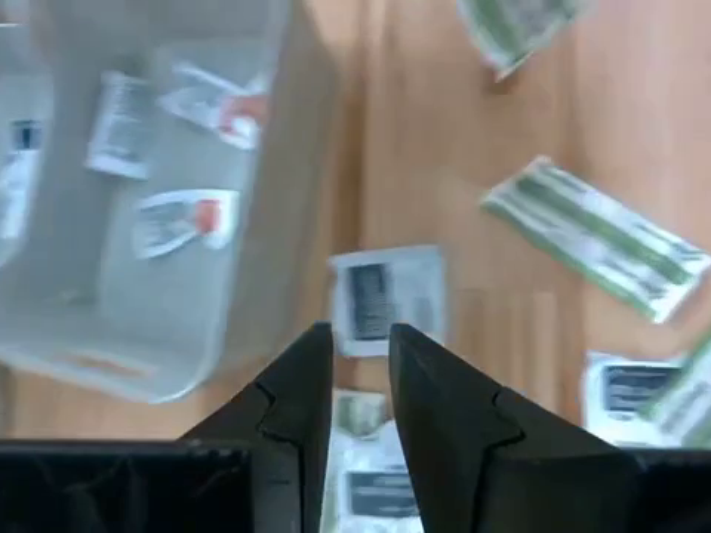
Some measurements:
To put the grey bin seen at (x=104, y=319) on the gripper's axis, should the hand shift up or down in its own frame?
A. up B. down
B
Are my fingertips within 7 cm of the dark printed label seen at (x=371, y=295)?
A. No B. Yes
A
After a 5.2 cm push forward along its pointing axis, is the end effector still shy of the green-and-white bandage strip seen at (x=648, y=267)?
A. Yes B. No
A
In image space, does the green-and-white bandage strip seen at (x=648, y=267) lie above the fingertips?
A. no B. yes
B
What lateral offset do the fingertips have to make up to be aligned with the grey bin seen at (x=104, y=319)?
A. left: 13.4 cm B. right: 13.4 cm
A
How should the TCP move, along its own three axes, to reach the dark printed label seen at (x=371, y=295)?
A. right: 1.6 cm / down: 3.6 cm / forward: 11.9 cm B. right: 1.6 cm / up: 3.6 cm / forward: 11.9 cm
A
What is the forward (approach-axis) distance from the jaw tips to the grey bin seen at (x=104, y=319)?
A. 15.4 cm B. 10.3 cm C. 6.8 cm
A
